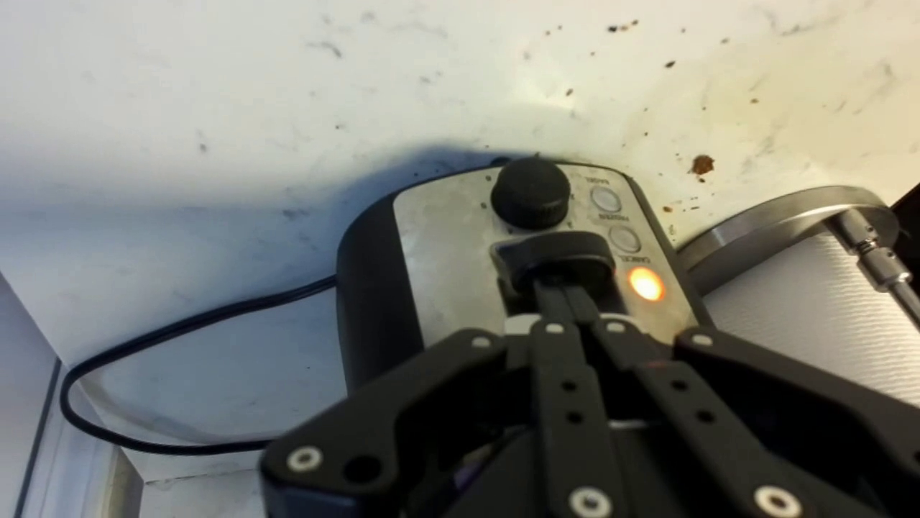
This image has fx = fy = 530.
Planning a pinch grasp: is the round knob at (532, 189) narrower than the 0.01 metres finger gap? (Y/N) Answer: N
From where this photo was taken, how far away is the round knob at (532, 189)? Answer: 18.8 centimetres
